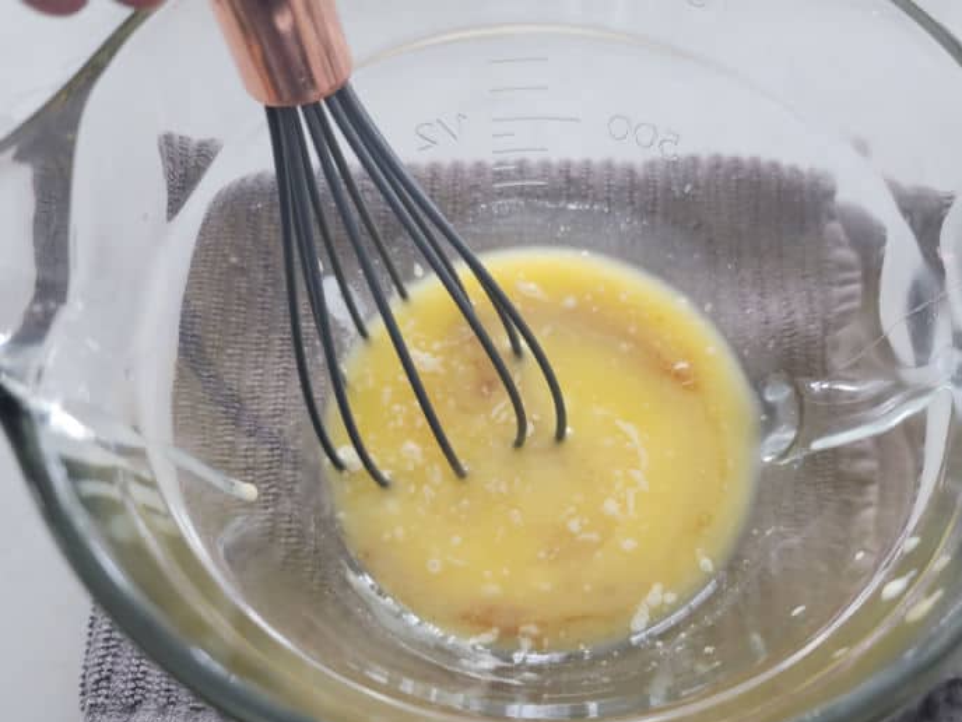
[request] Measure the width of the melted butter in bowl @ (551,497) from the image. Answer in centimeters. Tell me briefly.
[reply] The melted butter in bowl @ (551,497) has a width of 11.7 cm.
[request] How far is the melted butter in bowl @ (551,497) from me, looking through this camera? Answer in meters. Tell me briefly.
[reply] The melted butter in bowl @ (551,497) is at a depth of 0.487 m.
